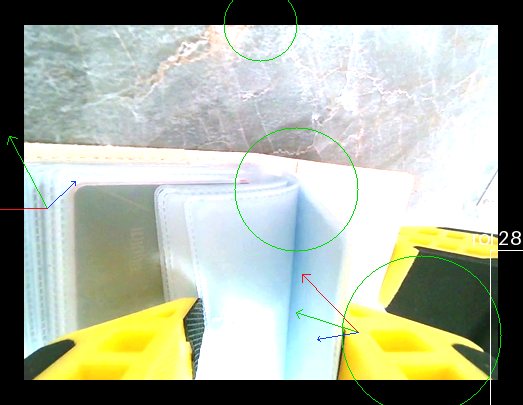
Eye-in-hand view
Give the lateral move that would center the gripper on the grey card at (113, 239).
left: 42 millimeters
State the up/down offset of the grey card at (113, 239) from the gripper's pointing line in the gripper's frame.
up: 27 millimeters
